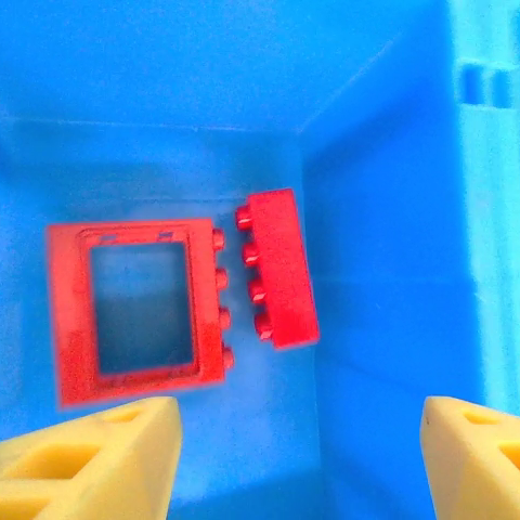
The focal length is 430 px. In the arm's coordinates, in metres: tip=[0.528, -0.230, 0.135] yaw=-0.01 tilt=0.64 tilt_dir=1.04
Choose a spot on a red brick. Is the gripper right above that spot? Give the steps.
Red brick: at (281, 269)
Spot straight below the gripper: (231, 369)
Error right in the image ~ 0.020 m
Error up in the image ~ 0.039 m
Image right, in the arm's axes = (cos(yaw), sin(yaw)) = (cos(-0.01), sin(-0.01)) = (1.000, -0.010)
Image up, in the arm's axes = (-sin(yaw), cos(yaw)) = (0.010, 1.000)
Move = error right * image right + error up * image up = 0.020 * (1.000, -0.010) + 0.039 * (0.010, 1.000) = (0.020, 0.039) m
Goal = tip + move = (0.528, -0.230) + (0.020, 0.039) = (0.548, -0.191) m
Length of the move = sqrt(0.020**2 + 0.039**2) = 0.044 m
Lined up (within 0.02 m)? 0.044 >= 0.02, so no
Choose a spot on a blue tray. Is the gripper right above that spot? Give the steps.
Blue tray: at (376, 217)
Spot straight below the gripper: (231, 369)
Error right in the image ~ 0.044 m
Error up in the image ~ 0.055 m
Image right, in the arm's axes = (cos(yaw), sin(yaw)) = (cos(-0.01), sin(-0.01)) = (1.000, -0.010)
Image up, in the arm's axes = (-sin(yaw), cos(yaw)) = (0.010, 1.000)
Move = error right * image right + error up * image up = 0.044 * (1.000, -0.010) + 0.055 * (0.010, 1.000) = (0.045, 0.055) m
Goal = tip + move = (0.528, -0.230) + (0.045, 0.055) = (0.573, -0.175) m
Length of the move = sqrt(0.045**2 + 0.055**2) = 0.071 m
Lined up (within 0.02 m)? 0.071 >= 0.02, so no
